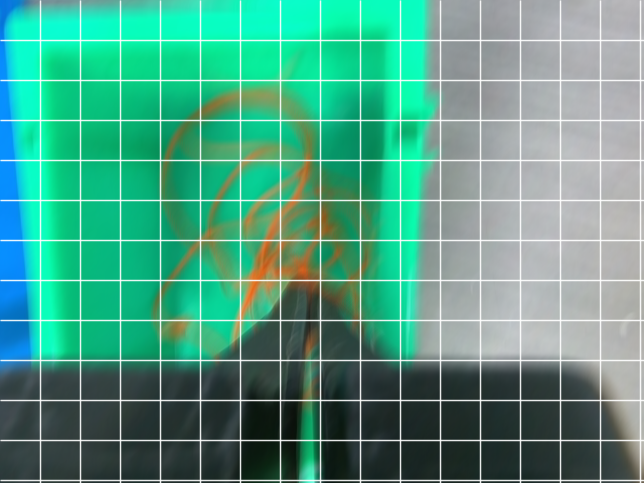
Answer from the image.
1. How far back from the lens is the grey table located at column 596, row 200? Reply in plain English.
The range from the camera to the grey table located at column 596, row 200 is 7.2 inches.
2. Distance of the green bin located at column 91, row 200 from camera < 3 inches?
No.
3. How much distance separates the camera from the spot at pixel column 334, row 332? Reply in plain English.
From the viewpoint of this photo, the spot at pixel column 334, row 332 is 3.9 inches away.
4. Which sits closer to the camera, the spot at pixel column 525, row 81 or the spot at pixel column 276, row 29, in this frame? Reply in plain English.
Weighing the spot at pixel column 525, row 81 against the spot at pixel column 276, row 29 for camera distance, the nearer is the spot at pixel column 276, row 29.
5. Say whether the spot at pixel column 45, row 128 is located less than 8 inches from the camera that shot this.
Yes.
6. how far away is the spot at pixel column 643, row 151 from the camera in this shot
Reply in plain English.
Measured from the camera, the spot at pixel column 643, row 151 is 7.0 inches away.
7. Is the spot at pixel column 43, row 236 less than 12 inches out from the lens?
Yes.
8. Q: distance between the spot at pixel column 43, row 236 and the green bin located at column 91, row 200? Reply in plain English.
Taking depth into account, the spot at pixel column 43, row 236 and the green bin located at column 91, row 200 are 0.9 inches apart.
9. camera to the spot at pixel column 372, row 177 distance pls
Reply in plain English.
The depth of the spot at pixel column 372, row 177 is 7.4 inches.
